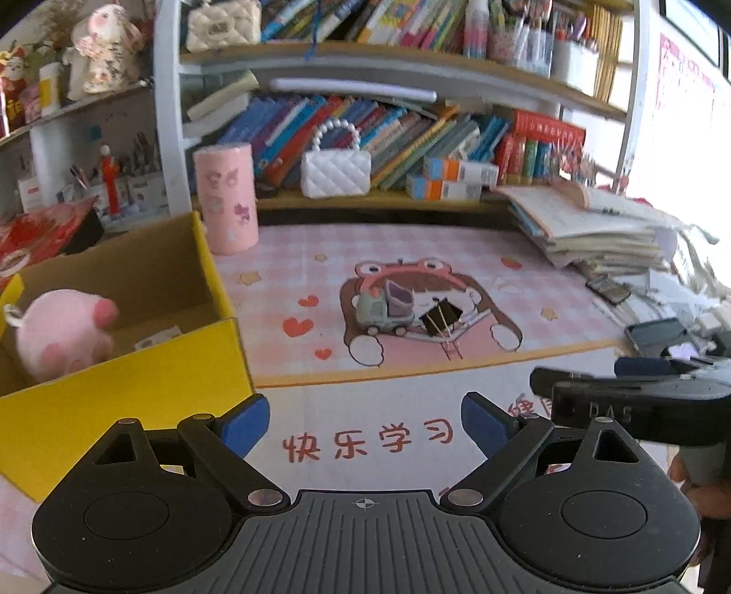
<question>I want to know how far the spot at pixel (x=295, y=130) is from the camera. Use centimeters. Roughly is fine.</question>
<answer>56 cm</answer>
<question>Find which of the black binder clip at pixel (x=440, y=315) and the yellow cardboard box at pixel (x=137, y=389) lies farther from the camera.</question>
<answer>the black binder clip</answer>
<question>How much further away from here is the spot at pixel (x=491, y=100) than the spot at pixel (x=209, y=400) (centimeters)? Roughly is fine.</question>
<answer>48 cm</answer>
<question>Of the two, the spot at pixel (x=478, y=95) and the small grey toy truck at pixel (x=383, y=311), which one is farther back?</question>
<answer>the spot at pixel (x=478, y=95)</answer>
